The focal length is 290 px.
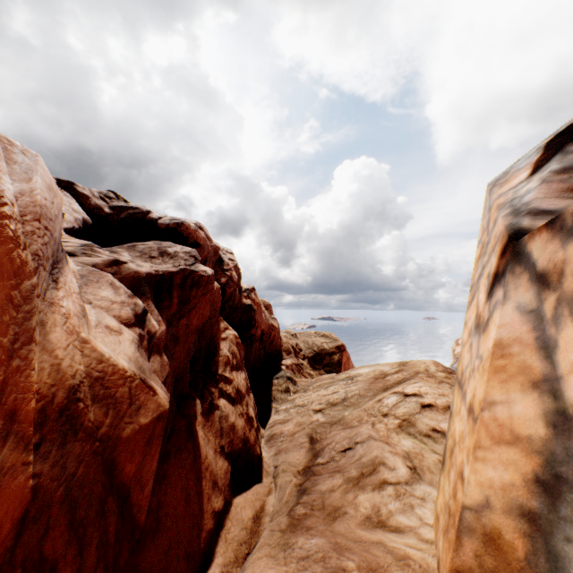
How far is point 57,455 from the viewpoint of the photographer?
1.74 m

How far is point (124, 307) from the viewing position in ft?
13.5

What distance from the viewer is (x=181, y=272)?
32.5ft

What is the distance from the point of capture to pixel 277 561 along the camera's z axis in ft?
19.1

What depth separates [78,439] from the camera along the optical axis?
1901 millimetres

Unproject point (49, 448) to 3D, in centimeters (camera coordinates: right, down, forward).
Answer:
(-142, 97, 171)

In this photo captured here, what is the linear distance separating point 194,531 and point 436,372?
11818mm

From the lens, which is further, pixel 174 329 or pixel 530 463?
pixel 174 329

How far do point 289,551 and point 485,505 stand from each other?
180 inches

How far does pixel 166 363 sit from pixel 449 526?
6.44 meters

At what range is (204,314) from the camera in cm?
1113

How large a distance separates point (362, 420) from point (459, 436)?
21.8ft

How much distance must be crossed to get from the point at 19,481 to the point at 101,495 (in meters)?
0.64

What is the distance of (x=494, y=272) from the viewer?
210 inches

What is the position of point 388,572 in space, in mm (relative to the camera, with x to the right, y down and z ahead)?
(1715, 4828, 4836)

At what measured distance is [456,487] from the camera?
15.5ft

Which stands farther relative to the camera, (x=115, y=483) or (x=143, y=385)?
(x=143, y=385)

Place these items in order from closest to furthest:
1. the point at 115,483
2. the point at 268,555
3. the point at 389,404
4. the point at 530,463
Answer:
1. the point at 115,483
2. the point at 530,463
3. the point at 268,555
4. the point at 389,404

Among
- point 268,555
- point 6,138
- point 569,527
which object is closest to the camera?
point 6,138

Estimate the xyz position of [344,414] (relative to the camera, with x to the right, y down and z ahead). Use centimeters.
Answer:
(256, 565, 1270)

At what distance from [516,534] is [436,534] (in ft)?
10.5

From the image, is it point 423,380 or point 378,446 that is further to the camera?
point 423,380

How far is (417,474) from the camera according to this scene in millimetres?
7254
